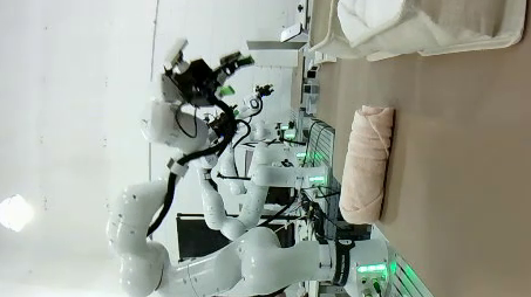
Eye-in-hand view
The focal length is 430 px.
the cream towel seen at x=362, y=192 aperture needed (inches)	3.0
the cream towel seen at x=362, y=192 long side (inches)	8.3
the cream towel seen at x=362, y=192 camera distance (inches)	29.7
